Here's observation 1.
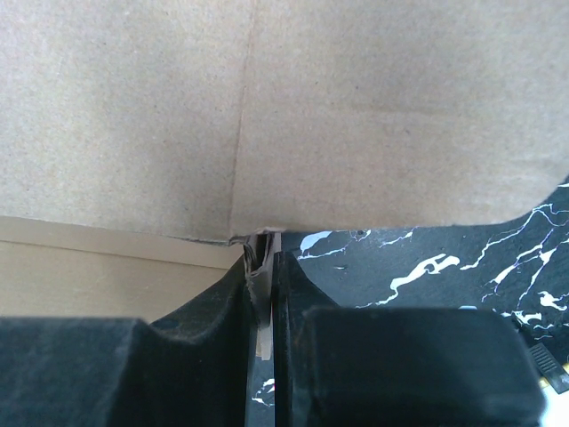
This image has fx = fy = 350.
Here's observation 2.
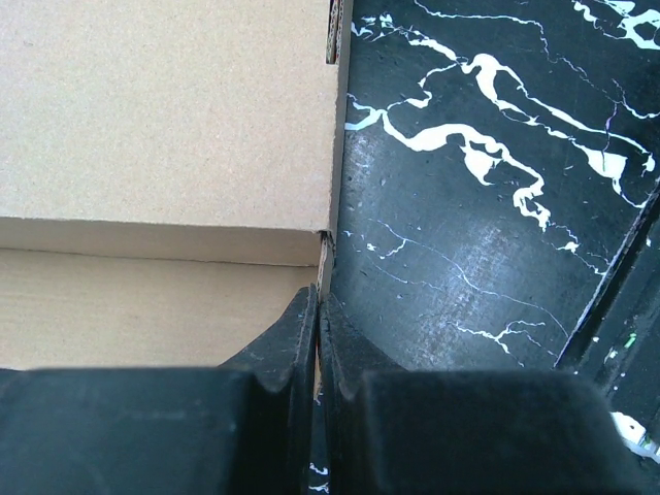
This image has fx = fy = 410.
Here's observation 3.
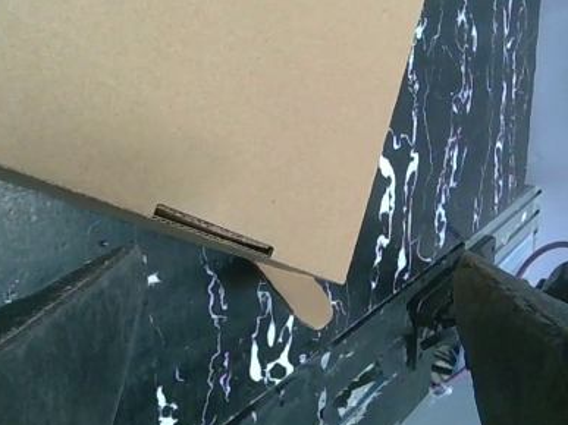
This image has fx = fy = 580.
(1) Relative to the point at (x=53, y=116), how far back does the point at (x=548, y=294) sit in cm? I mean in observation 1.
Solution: ~10.2 centimetres
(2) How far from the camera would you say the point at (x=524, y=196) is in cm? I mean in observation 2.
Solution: ~19.9 centimetres
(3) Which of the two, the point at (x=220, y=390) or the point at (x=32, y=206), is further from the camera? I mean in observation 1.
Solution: the point at (x=32, y=206)
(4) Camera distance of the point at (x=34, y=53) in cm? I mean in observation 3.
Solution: ~12.8 centimetres
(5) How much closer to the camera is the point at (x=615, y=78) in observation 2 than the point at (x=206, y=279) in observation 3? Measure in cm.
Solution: 7.4 centimetres
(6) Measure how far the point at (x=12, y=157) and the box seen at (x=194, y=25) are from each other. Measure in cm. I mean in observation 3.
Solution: ~6.3 centimetres
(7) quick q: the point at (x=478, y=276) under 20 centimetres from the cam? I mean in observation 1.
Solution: no
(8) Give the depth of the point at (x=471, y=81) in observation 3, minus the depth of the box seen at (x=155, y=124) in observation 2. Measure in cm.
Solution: 37.4 centimetres
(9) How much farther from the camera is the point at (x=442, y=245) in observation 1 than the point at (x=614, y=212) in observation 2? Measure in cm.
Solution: 5.5 centimetres
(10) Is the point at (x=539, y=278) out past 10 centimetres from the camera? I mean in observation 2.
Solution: yes
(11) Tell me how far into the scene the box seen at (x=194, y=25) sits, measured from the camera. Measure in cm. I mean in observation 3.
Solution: ~16.2 centimetres
